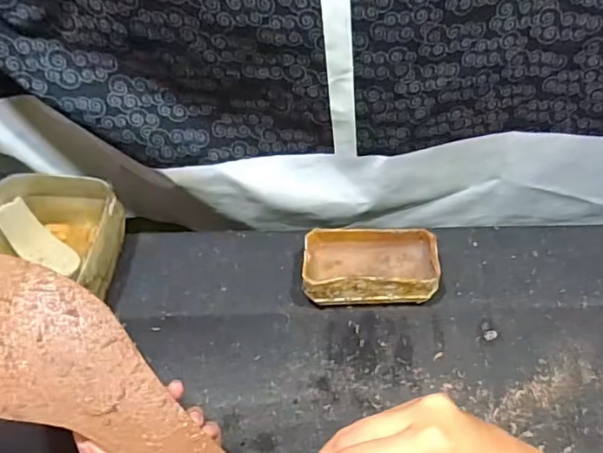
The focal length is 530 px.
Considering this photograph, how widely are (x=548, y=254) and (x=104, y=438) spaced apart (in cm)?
42.7

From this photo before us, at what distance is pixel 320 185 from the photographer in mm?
729

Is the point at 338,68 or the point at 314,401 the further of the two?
the point at 338,68

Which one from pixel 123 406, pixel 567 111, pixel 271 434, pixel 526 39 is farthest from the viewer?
pixel 567 111

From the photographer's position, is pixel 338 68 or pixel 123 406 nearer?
pixel 123 406

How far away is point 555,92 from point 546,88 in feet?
0.046

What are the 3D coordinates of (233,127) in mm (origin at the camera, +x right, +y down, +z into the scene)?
(-79, -120, 689)

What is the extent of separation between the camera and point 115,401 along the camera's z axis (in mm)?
338

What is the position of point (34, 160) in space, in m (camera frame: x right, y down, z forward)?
(-0.351, -0.084, 0.778)

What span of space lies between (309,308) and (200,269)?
0.121m

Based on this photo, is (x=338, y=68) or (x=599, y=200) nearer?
(x=338, y=68)

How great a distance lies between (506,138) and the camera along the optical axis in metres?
0.697

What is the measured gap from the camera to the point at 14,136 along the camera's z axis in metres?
0.748

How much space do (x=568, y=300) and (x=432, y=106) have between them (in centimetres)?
28.5

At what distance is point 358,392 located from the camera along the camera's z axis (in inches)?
18.96

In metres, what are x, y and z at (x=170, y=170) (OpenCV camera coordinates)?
(-0.159, -0.068, 0.709)

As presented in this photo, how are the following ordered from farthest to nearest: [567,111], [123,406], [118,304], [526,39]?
1. [567,111]
2. [526,39]
3. [118,304]
4. [123,406]

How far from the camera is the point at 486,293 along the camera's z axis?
0.496 m

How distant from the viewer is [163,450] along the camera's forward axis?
1.093 ft

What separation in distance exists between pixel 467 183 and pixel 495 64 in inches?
7.76

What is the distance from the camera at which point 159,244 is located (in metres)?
0.572

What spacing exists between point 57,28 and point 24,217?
0.678 ft

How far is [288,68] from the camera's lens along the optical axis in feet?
2.004
